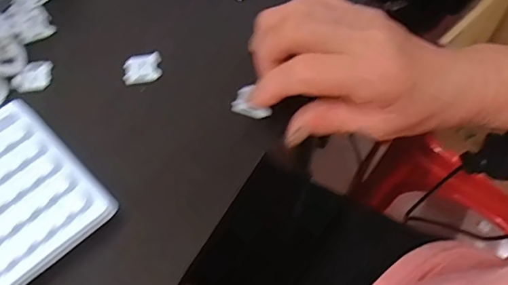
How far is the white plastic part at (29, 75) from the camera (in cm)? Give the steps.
Endpoints: (10, 81), (52, 76)
True size ≈ 2.9 cm
Size in pixels = √((52 - 10)² + (81 - 76)²) = 42 px
Focal length ≈ 470 px
Distance from the camera = focal length · true size / size in pixels = 470 · 2.9 / 42 = 32.5 cm
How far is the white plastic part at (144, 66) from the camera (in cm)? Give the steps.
Endpoints: (123, 69), (161, 69)
True size ≈ 2.6 cm
Size in pixels = 161 - 123 = 38 px
Distance from the camera = focal length · true size / size in pixels = 470 · 2.6 / 38 = 32.2 cm
